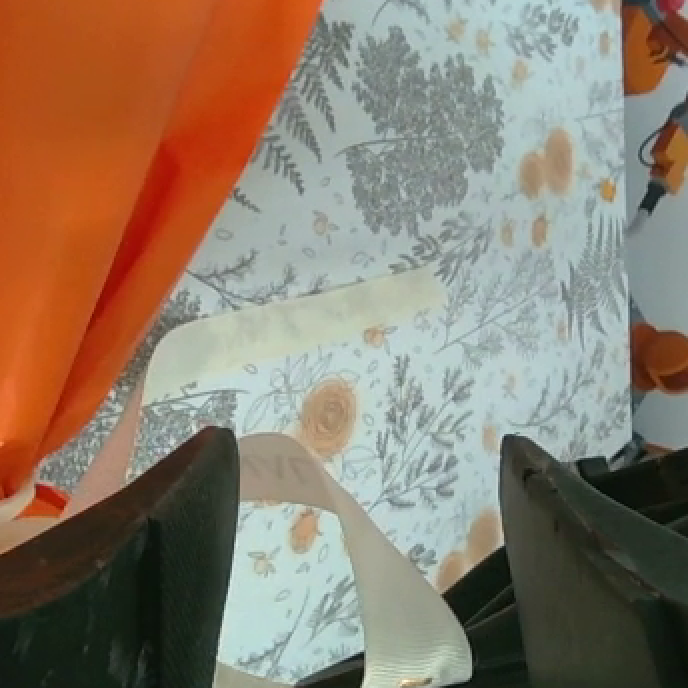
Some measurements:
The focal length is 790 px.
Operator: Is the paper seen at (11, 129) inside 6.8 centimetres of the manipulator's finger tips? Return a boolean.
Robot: False
